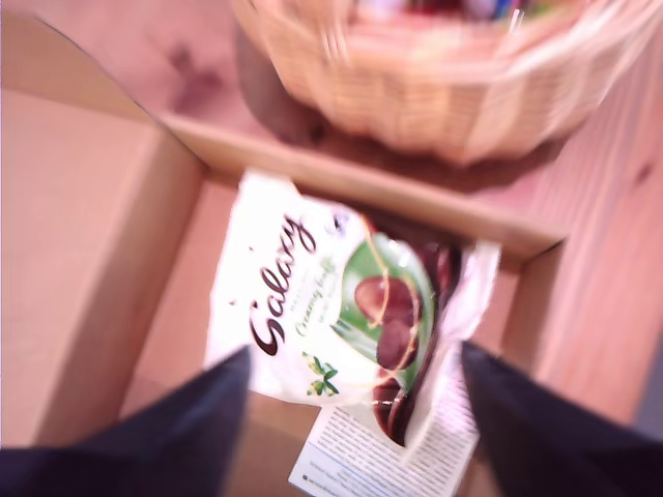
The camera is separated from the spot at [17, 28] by 0.200 meters.
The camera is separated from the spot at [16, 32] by 0.203 meters.
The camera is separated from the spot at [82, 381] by 0.233 meters.
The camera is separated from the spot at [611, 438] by 0.079 meters.
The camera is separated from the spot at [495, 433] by 0.108 meters.
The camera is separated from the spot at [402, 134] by 0.230 meters.
